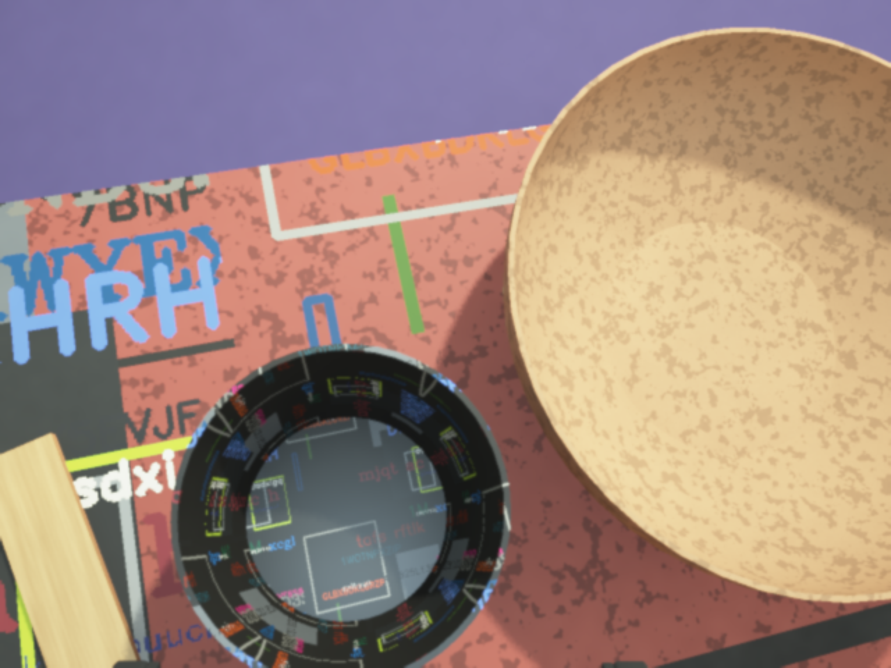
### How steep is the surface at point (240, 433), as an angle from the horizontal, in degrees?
82 deg

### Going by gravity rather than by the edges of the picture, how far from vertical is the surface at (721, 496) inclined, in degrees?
59 deg

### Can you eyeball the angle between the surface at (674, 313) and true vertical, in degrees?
90 deg

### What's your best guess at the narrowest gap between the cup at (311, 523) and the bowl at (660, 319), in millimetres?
16 millimetres

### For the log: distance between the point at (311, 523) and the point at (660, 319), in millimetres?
134 millimetres

